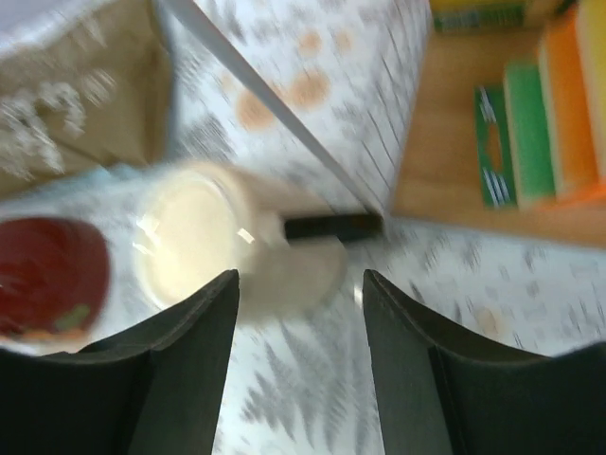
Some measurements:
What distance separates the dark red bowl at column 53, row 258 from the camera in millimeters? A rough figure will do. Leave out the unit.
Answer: 280
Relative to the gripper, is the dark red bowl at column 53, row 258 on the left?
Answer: yes
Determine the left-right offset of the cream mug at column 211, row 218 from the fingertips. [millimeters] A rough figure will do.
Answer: left by 41
